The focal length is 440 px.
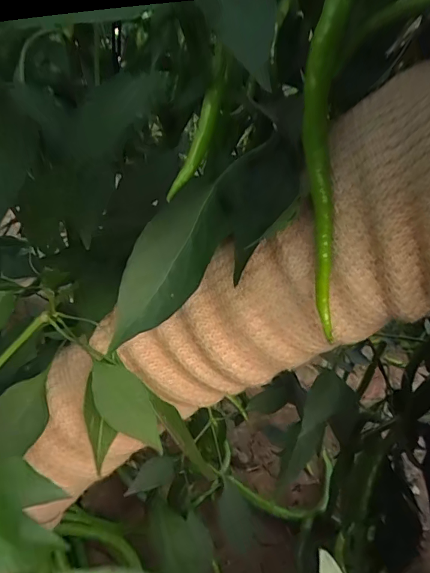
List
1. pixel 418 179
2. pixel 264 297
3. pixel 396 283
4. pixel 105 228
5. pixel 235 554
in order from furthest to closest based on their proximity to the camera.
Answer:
pixel 235 554 → pixel 105 228 → pixel 264 297 → pixel 396 283 → pixel 418 179

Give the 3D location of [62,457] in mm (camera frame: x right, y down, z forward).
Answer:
(-95, 107, 273)

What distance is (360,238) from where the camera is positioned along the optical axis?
195 millimetres

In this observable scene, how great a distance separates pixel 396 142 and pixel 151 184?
0.406ft

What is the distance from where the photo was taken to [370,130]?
7.59 inches

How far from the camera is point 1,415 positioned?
24.8cm

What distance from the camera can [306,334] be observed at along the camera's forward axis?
0.752 ft

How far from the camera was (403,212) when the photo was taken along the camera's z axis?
0.181m

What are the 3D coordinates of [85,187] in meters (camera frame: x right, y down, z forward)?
(-0.064, -0.049, 0.215)

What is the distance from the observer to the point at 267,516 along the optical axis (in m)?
0.588

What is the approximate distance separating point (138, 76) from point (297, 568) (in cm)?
58.0

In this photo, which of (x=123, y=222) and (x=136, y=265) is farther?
(x=123, y=222)

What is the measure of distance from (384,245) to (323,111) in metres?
0.062

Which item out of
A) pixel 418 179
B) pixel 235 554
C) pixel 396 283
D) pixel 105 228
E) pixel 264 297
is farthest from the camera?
pixel 235 554

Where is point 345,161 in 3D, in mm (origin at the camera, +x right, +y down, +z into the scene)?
(59, -56, 196)

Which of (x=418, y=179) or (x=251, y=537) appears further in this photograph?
(x=251, y=537)

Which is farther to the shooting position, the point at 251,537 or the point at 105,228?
the point at 251,537

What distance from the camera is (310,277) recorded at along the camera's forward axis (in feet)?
0.692

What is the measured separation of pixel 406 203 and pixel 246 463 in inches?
23.30

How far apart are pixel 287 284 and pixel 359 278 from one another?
1.35 inches

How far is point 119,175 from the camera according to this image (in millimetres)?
219

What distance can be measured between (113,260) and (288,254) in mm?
116

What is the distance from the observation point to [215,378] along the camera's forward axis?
26.1 centimetres
